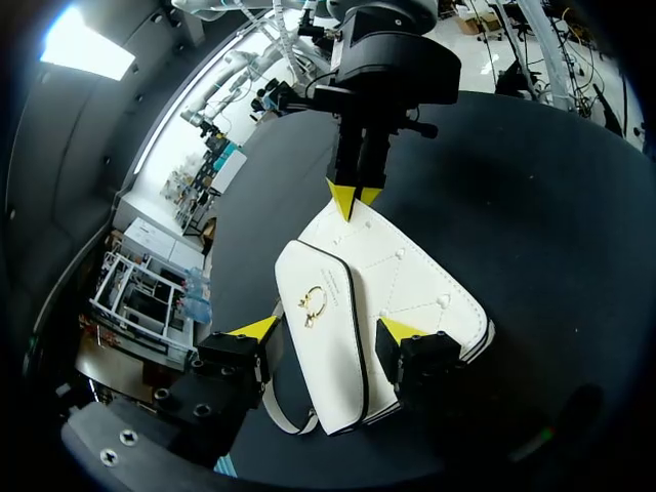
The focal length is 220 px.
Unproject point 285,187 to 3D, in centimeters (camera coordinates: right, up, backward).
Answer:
(-10.2, 13.7, -50.7)

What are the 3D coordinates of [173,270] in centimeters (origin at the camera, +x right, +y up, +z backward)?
(-305.8, -52.0, -350.2)

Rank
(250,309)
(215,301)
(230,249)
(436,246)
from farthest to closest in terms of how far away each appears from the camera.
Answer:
(230,249)
(215,301)
(250,309)
(436,246)

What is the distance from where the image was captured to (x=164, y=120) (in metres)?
3.277

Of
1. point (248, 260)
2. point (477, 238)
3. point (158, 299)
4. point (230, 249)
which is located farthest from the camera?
point (158, 299)

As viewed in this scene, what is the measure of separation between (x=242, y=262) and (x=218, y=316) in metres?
0.146

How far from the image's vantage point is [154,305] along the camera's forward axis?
264.7 cm

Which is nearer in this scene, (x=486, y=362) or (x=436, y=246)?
(x=486, y=362)

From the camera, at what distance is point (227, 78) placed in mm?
951

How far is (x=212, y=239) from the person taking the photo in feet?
15.740

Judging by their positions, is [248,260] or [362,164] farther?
[248,260]

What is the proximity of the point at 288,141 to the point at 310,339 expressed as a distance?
73.8 cm

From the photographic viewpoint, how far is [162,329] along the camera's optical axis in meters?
2.413

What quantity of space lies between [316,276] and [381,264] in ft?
0.197

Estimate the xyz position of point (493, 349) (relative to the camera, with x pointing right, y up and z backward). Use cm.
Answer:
(11.6, -7.4, -10.5)

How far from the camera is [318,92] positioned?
5.12 inches

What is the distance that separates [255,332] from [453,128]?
302 mm

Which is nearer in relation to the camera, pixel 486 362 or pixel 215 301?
pixel 486 362

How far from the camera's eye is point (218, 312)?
464mm

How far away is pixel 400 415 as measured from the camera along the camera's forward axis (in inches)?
4.90

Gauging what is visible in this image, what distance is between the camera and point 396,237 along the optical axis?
0.143 m

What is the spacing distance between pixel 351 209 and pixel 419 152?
140mm

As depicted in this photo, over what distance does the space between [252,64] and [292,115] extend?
87.7cm
